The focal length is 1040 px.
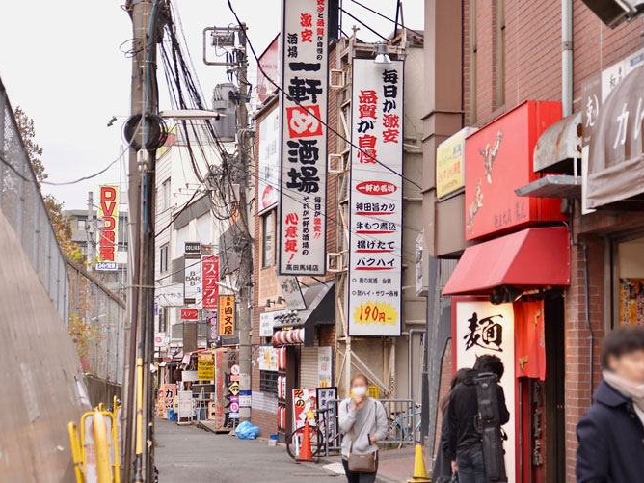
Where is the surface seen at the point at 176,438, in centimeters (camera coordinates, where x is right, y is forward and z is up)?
(-481, 3447, -652)

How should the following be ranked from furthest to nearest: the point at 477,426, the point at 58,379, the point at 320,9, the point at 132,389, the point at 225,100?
the point at 225,100 > the point at 320,9 > the point at 132,389 > the point at 58,379 > the point at 477,426

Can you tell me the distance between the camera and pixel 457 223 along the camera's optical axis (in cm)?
1505

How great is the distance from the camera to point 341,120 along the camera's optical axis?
85.5 ft

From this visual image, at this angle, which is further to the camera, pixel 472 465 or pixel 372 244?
pixel 372 244

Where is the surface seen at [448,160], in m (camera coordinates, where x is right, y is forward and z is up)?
(1.89, 15.42, 1.21)

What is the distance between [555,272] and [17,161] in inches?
232

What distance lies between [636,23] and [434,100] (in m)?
5.76

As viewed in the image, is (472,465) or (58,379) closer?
(472,465)

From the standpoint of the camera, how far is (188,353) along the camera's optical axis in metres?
51.1

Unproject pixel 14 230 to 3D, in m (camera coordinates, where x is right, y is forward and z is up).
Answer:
(-2.89, 9.81, 0.10)

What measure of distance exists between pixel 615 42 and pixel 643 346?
21.7 ft

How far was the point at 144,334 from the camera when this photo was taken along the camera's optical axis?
586 inches

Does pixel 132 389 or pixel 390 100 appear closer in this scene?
pixel 132 389

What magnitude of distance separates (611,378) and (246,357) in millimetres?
30877

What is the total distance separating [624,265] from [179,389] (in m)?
41.8

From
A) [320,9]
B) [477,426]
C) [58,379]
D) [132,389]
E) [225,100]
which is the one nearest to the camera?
[477,426]

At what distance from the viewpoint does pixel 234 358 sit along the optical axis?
140ft

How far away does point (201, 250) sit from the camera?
162 ft

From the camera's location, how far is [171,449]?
1095 inches

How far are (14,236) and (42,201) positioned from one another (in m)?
4.50

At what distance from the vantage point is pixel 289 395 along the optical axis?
3019 cm

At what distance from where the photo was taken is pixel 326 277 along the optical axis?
88.9ft
